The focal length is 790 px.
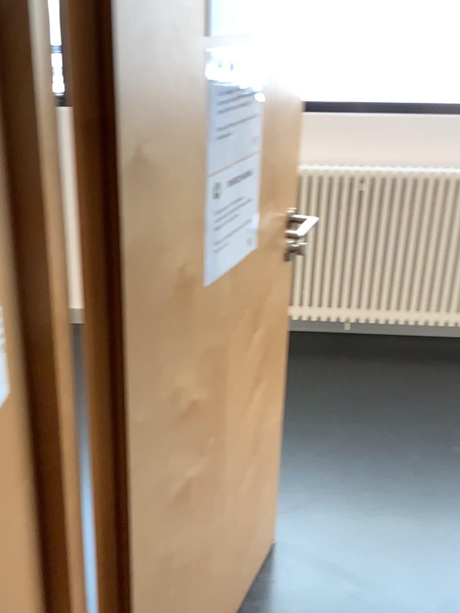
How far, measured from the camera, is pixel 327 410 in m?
3.21

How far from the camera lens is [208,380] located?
1654 millimetres

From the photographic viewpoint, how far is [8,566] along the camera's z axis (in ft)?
3.34

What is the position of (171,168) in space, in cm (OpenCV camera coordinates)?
(-10, -23, 132)

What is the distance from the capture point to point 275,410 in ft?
7.13

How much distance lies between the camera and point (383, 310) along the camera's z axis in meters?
3.83

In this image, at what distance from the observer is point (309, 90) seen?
197 cm

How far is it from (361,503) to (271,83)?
1.50 metres

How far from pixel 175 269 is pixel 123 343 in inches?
8.1

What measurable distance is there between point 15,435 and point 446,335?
3.11 metres

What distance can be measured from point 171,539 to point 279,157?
0.88 metres

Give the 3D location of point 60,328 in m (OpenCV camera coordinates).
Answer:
(-0.24, 0.03, 1.12)

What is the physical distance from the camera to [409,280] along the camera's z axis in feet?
12.4

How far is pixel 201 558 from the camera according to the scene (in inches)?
70.7

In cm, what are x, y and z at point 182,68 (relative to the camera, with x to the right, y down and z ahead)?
(-8, -39, 130)

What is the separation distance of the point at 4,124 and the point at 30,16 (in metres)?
0.13

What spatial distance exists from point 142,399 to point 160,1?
64 centimetres

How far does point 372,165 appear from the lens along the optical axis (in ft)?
11.8
